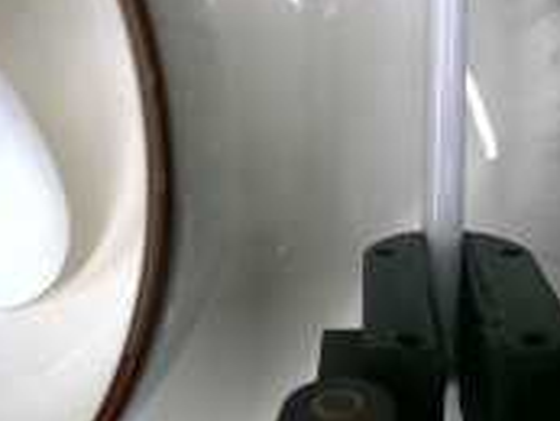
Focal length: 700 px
Checking pixel x=364, y=403 against pixel x=542, y=182, the one with less depth is pixel x=364, y=403.
The camera's distance to pixel x=63, y=108 comes out to fourteen centimetres.
The camera's distance to pixel x=289, y=153 comes out to fourteen centimetres.
The picture puts pixel x=331, y=234 at a depth of fourteen centimetres.
